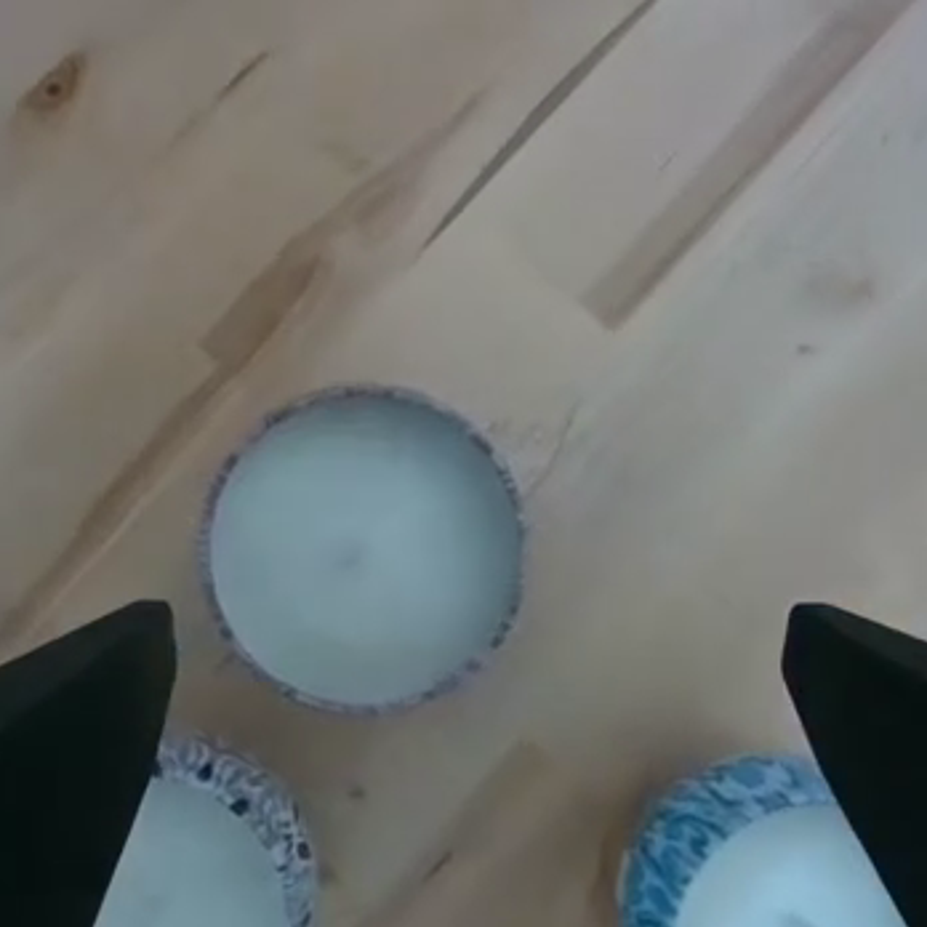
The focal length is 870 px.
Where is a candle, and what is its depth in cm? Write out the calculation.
Pixel: (366, 528)
Opposite edges: (363, 390), (363, 709)
Size in the image = 709 - 390 = 319 px
Physical size ~ 6.0 cm
Depth = focal length * physical size / size in the image = 870 * 6.0 / 319 = 16.4 cm
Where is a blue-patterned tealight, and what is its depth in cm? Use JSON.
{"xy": [214, 888], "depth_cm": 15.3}
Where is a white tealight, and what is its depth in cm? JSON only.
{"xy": [787, 901], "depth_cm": 16.0}
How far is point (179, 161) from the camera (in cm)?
19.3
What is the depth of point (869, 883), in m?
0.161
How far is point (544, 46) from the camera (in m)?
0.199
